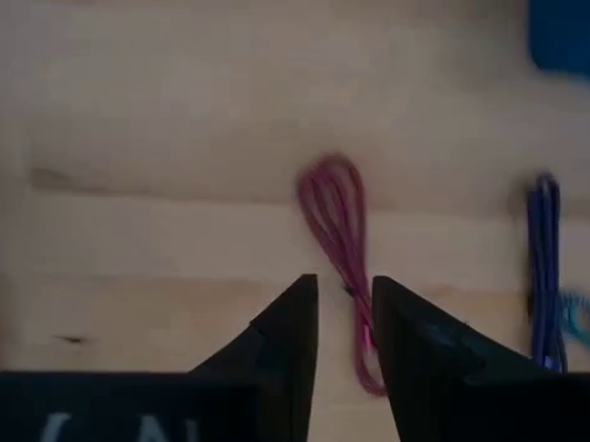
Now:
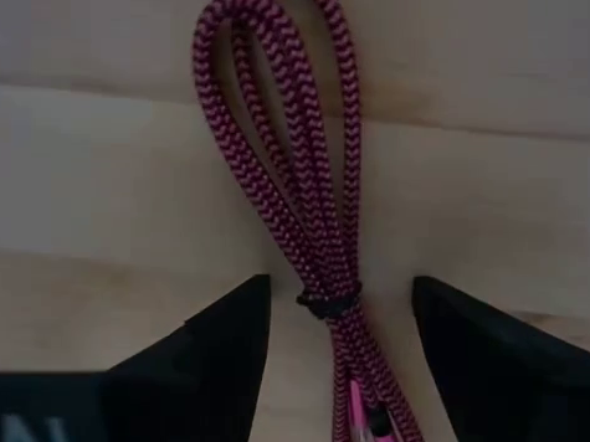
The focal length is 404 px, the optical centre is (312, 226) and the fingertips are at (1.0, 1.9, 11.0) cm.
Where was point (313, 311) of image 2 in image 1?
[349, 293]
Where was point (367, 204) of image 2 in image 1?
[369, 243]
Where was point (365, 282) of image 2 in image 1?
[368, 277]
